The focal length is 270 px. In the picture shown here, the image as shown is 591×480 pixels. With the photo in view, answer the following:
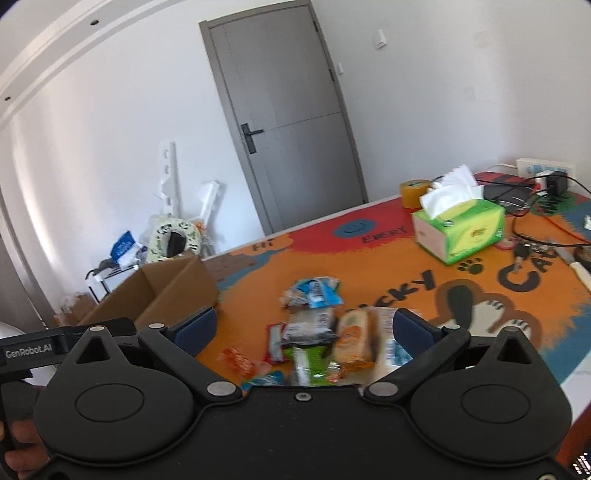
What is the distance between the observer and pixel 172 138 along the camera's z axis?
5.722 feet

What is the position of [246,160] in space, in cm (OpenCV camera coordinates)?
(-41.2, -60.3, 190.0)

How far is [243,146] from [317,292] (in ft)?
5.777

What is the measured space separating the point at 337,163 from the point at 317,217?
0.449 meters

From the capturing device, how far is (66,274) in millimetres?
1914

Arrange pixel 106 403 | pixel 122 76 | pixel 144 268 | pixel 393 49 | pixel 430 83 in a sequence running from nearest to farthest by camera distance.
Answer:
pixel 106 403, pixel 144 268, pixel 430 83, pixel 393 49, pixel 122 76

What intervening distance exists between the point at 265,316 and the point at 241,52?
197.0cm

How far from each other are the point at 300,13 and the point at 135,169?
68.59 inches

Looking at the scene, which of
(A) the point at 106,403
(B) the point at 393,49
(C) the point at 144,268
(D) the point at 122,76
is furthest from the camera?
(D) the point at 122,76

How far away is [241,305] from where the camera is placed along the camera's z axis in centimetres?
43.5

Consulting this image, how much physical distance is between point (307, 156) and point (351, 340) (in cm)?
186.5

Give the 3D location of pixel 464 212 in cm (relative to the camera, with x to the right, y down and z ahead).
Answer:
(23.8, -4.6, 35.9)

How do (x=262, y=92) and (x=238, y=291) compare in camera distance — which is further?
(x=262, y=92)

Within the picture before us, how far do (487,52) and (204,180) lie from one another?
6.124 ft

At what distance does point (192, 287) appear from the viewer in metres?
0.369

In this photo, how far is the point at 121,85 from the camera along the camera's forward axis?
1.500m

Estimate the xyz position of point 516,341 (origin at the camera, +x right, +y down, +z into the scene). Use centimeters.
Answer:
(7.0, 3.2, 6.6)

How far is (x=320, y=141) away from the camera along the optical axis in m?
1.953

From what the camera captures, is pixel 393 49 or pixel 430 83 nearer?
pixel 430 83

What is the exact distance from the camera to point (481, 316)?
26.0 centimetres

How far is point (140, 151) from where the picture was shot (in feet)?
5.649

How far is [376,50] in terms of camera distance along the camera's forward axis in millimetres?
1113

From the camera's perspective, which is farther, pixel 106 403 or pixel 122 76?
pixel 122 76
